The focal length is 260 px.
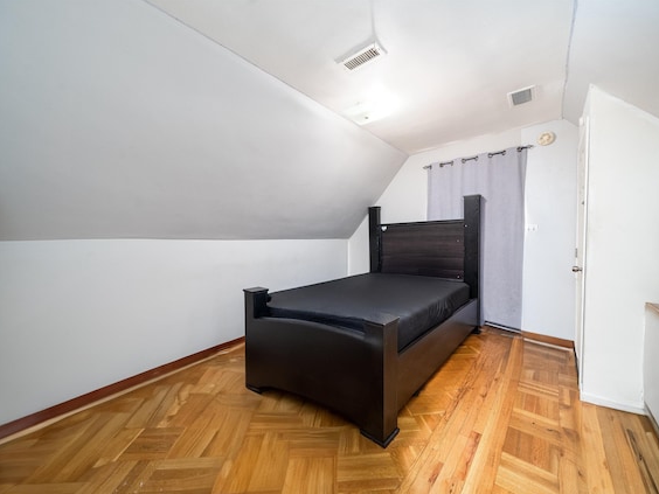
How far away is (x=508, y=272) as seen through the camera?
283cm

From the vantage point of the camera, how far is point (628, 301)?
5.11 feet

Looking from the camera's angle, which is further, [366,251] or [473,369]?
[366,251]

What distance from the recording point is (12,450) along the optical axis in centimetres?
138

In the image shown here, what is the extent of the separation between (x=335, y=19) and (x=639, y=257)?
2262mm

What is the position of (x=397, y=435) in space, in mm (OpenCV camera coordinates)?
(382, 1042, 1410)

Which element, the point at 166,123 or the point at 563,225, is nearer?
the point at 166,123

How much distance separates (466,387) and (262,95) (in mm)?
2582

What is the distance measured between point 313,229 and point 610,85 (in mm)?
2853

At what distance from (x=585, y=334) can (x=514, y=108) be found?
1971 millimetres

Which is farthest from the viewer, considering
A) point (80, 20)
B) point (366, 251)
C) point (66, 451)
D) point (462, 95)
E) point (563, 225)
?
point (366, 251)

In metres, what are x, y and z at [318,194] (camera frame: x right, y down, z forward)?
(-0.12, -0.61, 2.97)

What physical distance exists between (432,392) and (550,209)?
2243 mm

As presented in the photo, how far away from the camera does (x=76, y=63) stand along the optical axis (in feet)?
3.95

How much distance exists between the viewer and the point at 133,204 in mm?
1835

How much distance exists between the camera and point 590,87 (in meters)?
1.68

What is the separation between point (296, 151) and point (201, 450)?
87.0 inches

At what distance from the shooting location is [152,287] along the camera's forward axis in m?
2.11

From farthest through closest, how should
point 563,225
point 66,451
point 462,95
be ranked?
point 563,225 > point 462,95 > point 66,451

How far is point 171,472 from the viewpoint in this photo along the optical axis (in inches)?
48.0

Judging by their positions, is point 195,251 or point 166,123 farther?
point 195,251

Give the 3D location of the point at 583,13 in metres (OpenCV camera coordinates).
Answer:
(1.26, -1.15, 1.24)

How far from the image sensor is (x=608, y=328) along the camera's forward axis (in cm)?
161
